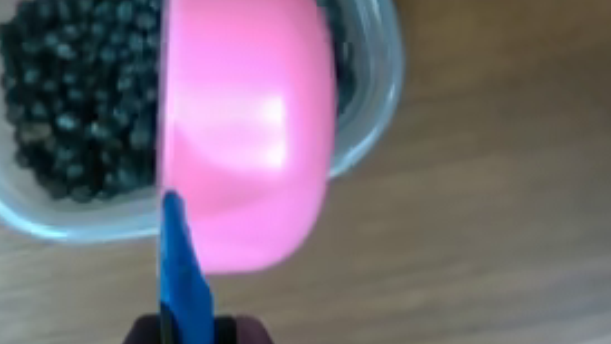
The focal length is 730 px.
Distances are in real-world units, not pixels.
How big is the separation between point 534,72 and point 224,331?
0.28 meters

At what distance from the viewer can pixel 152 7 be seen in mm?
284

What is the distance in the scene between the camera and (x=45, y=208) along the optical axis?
0.829 feet

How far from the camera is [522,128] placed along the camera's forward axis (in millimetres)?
334

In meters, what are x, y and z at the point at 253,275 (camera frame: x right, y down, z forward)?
(-0.024, 0.045, 0.328)

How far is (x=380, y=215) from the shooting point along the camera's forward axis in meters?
0.33

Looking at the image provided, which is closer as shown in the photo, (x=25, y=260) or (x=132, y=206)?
(x=132, y=206)

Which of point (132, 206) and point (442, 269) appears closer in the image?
point (132, 206)

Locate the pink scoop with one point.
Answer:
(246, 110)

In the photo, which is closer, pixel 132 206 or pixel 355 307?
pixel 132 206

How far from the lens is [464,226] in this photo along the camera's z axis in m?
0.33

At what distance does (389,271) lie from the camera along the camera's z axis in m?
0.33

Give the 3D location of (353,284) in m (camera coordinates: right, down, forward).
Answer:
(0.019, 0.049, 0.332)

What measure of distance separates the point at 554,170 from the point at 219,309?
0.16 metres

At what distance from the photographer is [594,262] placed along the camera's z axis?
0.34 metres

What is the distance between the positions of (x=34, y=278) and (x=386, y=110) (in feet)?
0.59

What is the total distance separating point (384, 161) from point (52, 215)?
148 millimetres

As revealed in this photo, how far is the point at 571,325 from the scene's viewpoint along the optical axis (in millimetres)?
339
